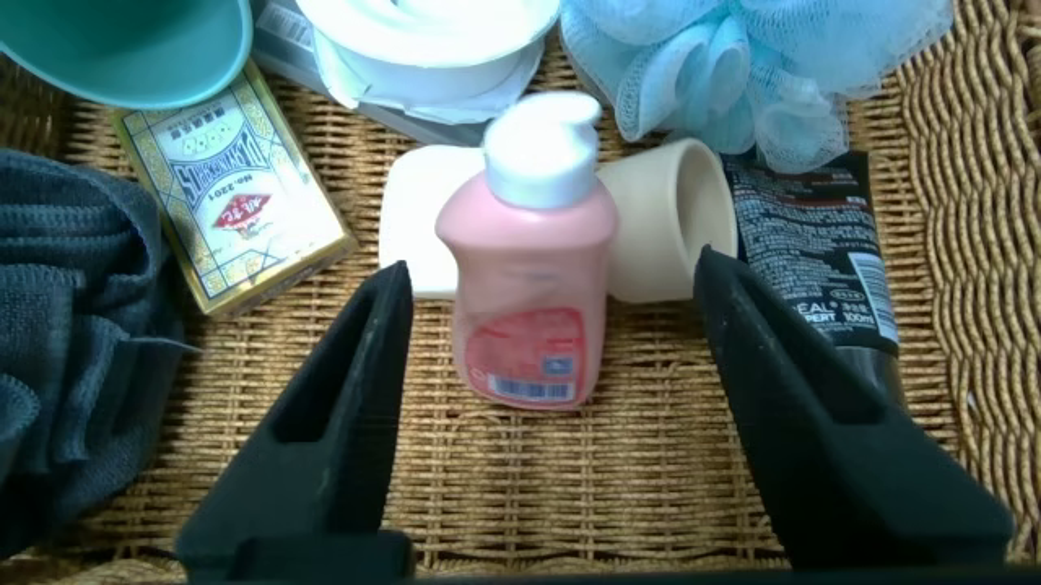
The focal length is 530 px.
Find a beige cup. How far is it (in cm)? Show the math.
Position in the image: (667, 184)
Opposite edges: (663, 147), (676, 299)
Apparent span = √((676 - 663)² + (299 - 147)²) = 153 px
Actual span ≈ 5.1 cm
Depth = focal length × actual span / apparent span = 530 × 5.1 / 153 = 17.7 cm
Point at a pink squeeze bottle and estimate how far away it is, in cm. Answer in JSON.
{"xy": [529, 216], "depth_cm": 13.8}
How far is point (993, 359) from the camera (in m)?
0.196
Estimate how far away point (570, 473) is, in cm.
20.6
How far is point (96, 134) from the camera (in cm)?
23.3
